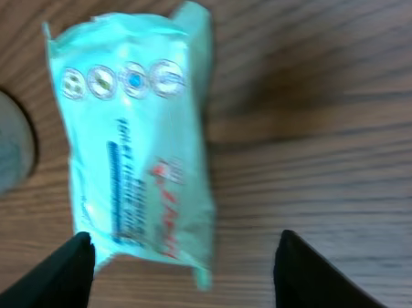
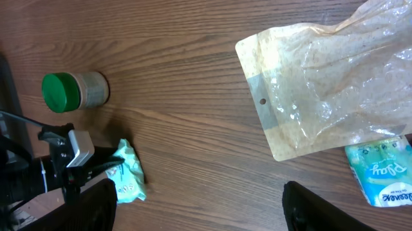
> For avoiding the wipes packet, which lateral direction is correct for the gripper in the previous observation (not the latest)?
Right
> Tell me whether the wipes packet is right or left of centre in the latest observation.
Right
